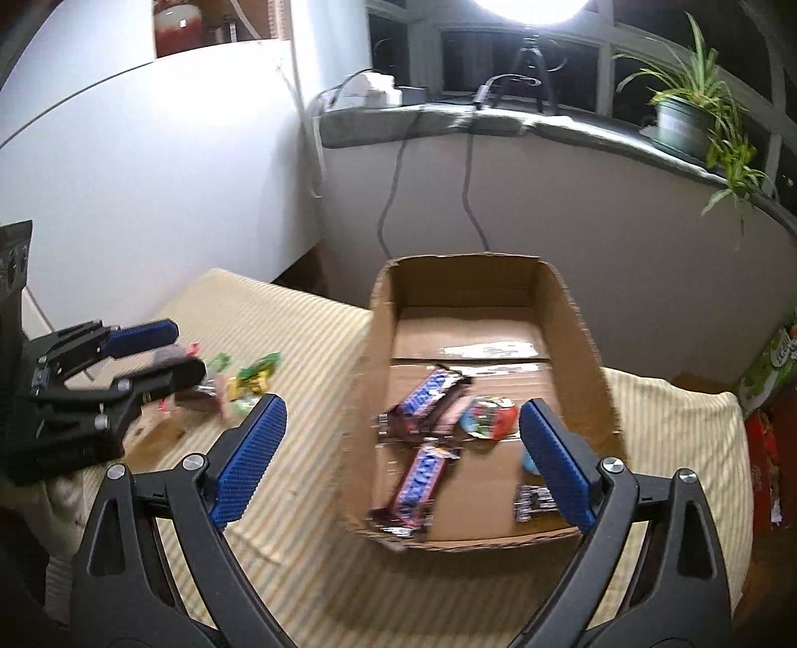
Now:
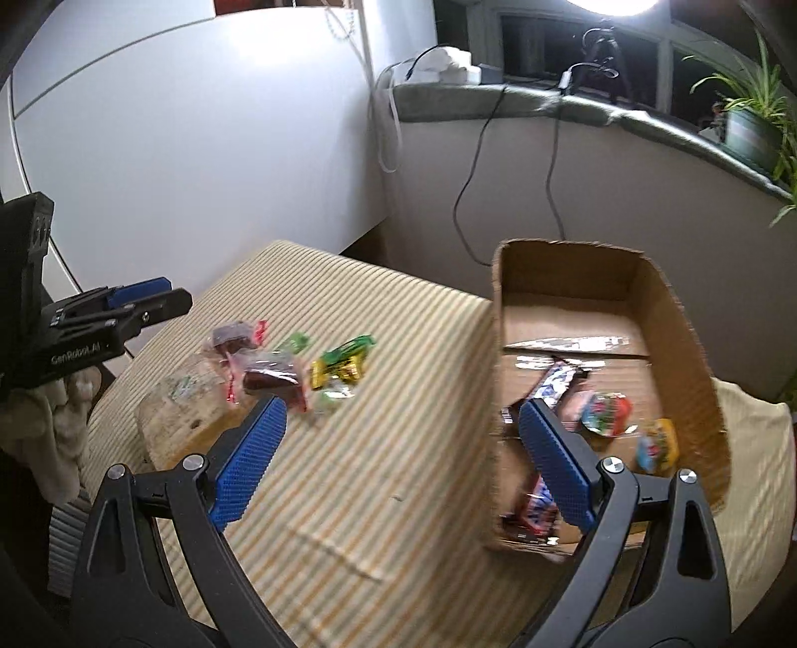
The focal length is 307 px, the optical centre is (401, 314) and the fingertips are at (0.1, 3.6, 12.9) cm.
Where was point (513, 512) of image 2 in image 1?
[385, 507]
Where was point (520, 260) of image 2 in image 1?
[413, 276]
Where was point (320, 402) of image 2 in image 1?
[234, 412]
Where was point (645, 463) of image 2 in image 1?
[530, 466]
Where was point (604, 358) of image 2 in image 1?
[496, 363]
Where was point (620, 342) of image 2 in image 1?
[516, 347]
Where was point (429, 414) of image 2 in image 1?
[323, 420]
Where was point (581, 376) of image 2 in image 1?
[464, 382]
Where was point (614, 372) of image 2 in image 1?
[506, 376]
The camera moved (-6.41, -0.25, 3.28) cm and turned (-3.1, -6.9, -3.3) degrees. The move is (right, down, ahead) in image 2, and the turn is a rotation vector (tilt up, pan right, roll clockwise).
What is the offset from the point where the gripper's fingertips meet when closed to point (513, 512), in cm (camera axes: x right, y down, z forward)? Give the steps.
Same point in image 1: (385, 507)
Lens distortion: too large to triangulate
Estimated depth ~ 15.0 cm
Right of the camera ~ 6.9 cm
Down from the camera ~ 12.1 cm
From the fingertips = (right, down, depth) - fingertips = (6.9, 12.1, 15.0) - (0.1, 3.6, 12.9) = (6.8, 8.5, 2.1) cm
Between the fingers? no
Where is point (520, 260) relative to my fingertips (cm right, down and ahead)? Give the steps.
Same point in image 1: (413, 276)
Lens distortion: too large to triangulate
Estimated depth ~ 28.4 cm
Right of the camera ~ 11.8 cm
Down from the camera ~ -5.3 cm
From the fingertips = (right, down, depth) - fingertips = (11.8, -5.3, 28.4) - (0.1, 3.6, 12.9) = (11.7, -8.9, 15.5) cm
Between the fingers? no
